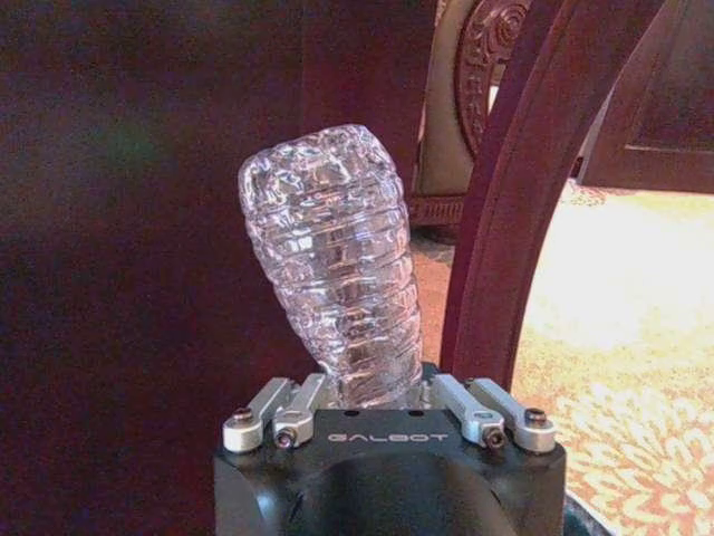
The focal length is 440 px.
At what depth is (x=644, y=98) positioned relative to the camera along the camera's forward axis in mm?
1648

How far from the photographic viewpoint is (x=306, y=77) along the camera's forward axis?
59.9cm

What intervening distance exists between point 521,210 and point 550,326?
2.317ft

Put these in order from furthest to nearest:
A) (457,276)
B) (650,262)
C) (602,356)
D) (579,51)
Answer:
(650,262) → (602,356) → (457,276) → (579,51)

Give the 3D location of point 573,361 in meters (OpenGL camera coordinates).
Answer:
(0.450, -0.187, -0.886)

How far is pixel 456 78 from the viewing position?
3.288 feet

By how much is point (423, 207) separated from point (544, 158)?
2.603ft

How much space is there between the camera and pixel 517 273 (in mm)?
396

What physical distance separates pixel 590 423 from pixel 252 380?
0.58m

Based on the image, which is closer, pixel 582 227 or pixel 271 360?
pixel 271 360

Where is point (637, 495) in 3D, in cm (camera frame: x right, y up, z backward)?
(43.2, -34.4, -65.9)

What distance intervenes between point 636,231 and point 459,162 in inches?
31.13

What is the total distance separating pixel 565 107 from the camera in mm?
313

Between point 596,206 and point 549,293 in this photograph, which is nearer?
point 549,293

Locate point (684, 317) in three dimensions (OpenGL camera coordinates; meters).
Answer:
(0.801, -0.117, -1.048)

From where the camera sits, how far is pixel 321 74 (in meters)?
0.60

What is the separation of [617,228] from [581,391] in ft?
2.90

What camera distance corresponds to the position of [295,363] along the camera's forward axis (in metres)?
0.72

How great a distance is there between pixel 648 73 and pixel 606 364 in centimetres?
129.8

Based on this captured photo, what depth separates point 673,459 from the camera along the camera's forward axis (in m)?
0.72

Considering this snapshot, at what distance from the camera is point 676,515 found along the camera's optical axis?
0.64m

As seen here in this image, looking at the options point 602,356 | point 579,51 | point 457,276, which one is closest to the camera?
point 579,51

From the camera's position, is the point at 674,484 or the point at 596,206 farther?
the point at 596,206
